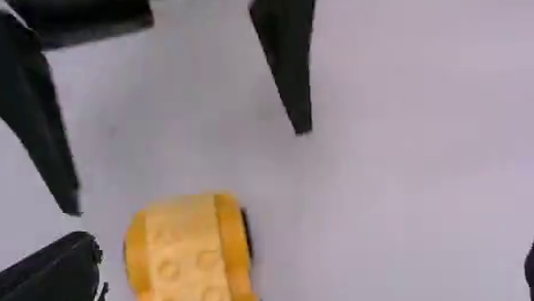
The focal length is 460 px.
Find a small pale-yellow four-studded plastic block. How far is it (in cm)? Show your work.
Position in the image: (187, 248)
Opposite edges: (131, 284), (248, 277)
Span in pixels = sqrt((248 - 131)**2 + (284 - 277)**2) = 117 px
True span ~ 5.3 cm
Depth = focal length * true span / span in pixels = 460 * 5.3 / 117 = 20.8 cm
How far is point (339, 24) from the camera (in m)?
0.345
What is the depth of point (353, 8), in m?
0.357
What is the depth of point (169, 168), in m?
0.268
